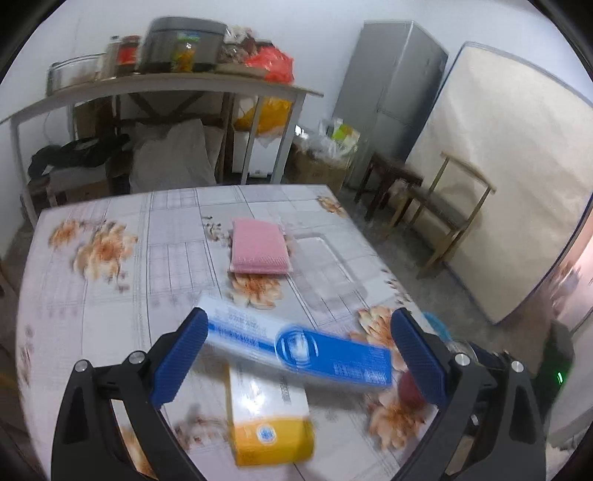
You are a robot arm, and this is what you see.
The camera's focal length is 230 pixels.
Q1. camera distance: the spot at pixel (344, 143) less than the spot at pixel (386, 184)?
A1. no

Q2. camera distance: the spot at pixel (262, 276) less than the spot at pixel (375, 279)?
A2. yes

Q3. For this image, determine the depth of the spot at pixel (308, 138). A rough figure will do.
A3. Measured from the camera, the spot at pixel (308, 138) is 149 cm away.

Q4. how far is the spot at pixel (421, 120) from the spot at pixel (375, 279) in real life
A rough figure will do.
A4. The segment joining the spot at pixel (375, 279) and the spot at pixel (421, 120) has a length of 185 cm.

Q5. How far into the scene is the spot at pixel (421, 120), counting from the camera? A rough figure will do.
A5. The scene depth at the spot at pixel (421, 120) is 149 cm.

